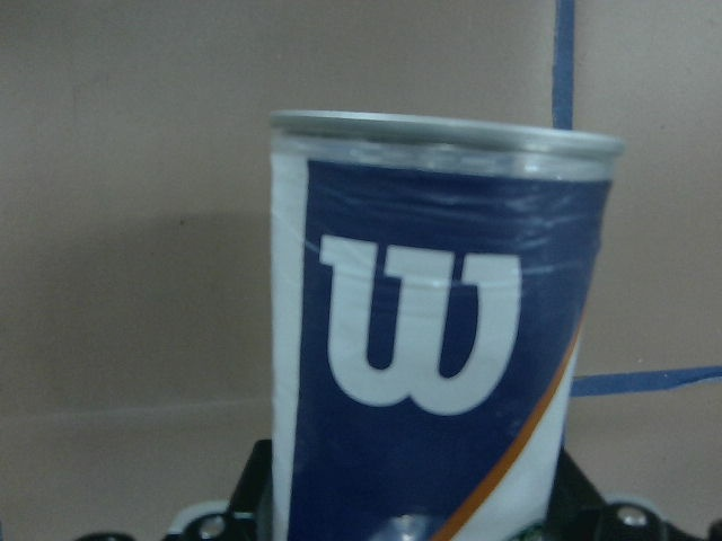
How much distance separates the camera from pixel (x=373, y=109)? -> Approximately 21.3 cm
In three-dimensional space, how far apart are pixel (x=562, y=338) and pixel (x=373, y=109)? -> Approximately 12.4 cm
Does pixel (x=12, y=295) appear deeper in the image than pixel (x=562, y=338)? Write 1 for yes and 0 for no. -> 1
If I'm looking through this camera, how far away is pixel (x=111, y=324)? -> Approximately 20.0 cm
